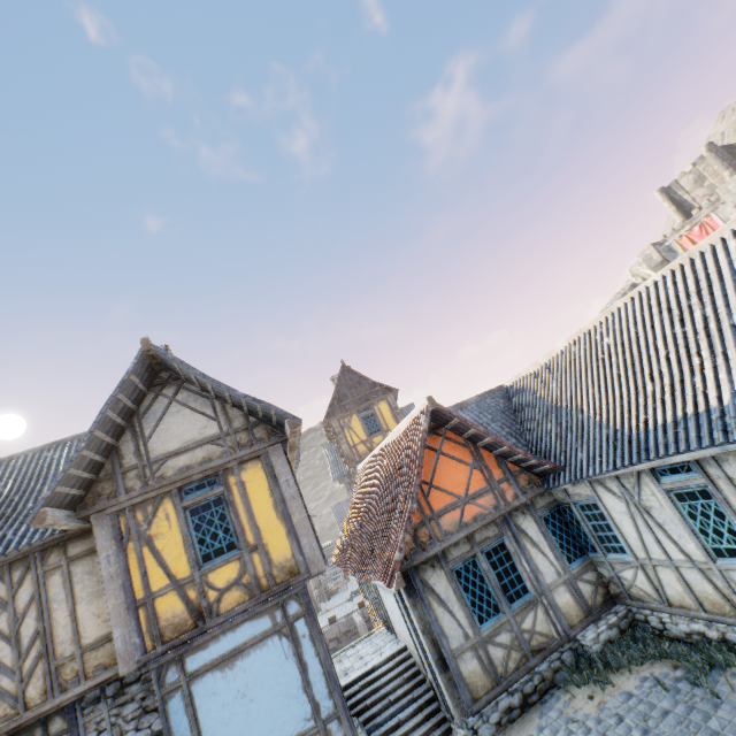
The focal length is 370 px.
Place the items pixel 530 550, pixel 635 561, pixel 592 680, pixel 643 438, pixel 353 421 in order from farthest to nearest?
pixel 353 421 → pixel 530 550 → pixel 635 561 → pixel 592 680 → pixel 643 438

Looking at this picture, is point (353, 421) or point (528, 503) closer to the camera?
point (528, 503)

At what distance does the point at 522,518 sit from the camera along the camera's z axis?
9117 mm

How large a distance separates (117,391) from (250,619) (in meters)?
5.36

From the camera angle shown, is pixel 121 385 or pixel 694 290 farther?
pixel 121 385

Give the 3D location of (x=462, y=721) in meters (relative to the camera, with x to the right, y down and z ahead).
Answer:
(1.83, 6.84, 7.12)

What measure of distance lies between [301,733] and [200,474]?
5.27 metres

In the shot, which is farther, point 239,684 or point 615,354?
point 615,354

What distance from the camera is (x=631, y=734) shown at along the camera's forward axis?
5836 mm

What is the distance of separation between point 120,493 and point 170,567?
1.89 metres

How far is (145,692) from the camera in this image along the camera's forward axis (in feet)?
25.4

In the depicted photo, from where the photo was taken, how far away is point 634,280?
137 feet

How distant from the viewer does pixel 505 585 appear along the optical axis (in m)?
8.41

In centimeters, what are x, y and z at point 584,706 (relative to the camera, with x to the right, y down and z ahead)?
(399, 624, 678)

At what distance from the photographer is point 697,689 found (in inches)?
239

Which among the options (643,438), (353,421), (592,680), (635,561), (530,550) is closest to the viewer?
(643,438)

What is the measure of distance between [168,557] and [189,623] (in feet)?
4.35

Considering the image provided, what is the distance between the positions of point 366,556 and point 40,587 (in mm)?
7057

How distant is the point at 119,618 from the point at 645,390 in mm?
11036

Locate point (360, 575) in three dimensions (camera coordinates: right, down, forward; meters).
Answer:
(-0.19, 5.23, 9.27)

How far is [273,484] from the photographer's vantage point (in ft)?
28.0

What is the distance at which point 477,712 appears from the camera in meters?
7.28

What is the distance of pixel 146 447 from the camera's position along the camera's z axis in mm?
8281
